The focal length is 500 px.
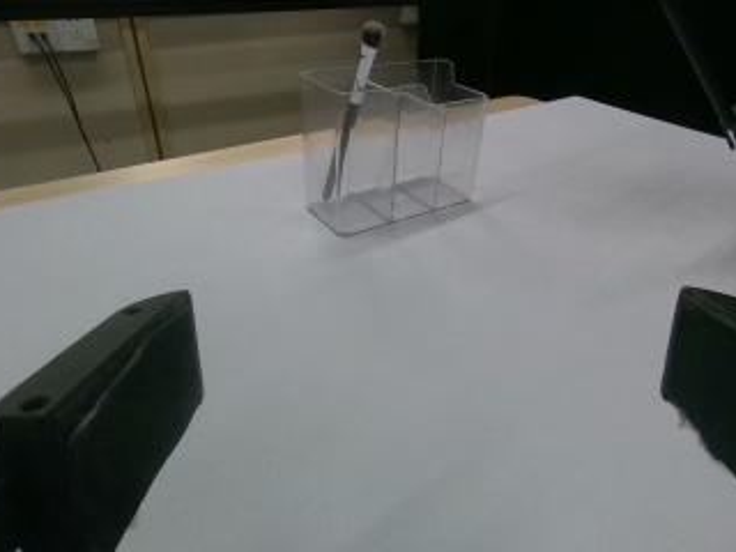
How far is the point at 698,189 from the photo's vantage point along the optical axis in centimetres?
44.8

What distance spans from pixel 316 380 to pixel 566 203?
0.921 feet

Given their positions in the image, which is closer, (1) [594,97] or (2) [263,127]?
(1) [594,97]

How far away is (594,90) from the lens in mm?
1237

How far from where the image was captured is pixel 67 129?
1313 millimetres

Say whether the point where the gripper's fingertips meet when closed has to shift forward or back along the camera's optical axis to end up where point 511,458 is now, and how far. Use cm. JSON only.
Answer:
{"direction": "forward", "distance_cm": 9.6}

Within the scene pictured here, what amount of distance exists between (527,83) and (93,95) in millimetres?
1192

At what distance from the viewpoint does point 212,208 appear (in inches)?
15.39

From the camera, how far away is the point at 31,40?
1172 millimetres

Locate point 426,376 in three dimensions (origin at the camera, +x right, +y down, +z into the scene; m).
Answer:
(0.029, 0.050, 0.248)

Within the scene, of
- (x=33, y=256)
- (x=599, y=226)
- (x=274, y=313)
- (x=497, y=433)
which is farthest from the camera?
(x=599, y=226)

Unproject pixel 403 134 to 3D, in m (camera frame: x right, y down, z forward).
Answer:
(0.024, -0.096, 0.338)

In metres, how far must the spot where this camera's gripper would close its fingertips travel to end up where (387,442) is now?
0.120

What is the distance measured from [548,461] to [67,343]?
24.2 centimetres

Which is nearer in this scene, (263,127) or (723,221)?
(723,221)

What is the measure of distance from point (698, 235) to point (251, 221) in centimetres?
34.1

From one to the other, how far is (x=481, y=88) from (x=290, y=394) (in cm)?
155.3

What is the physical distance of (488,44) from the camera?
1.504 metres

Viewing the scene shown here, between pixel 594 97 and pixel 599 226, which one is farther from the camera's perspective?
pixel 594 97

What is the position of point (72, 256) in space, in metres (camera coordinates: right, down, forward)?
(-0.193, -0.013, 0.329)

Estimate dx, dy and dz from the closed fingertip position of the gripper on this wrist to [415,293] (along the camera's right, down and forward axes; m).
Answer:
(0.016, 0.003, 0.192)

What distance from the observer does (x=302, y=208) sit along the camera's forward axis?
395mm

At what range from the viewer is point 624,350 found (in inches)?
10.48

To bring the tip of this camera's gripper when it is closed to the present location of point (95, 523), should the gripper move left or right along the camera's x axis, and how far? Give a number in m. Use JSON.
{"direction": "left", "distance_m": 0.045}

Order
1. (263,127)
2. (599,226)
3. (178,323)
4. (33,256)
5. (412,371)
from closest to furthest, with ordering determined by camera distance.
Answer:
(178,323) → (412,371) → (33,256) → (599,226) → (263,127)

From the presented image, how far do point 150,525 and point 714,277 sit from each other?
35.6cm

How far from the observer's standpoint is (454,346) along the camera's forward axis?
0.267 m
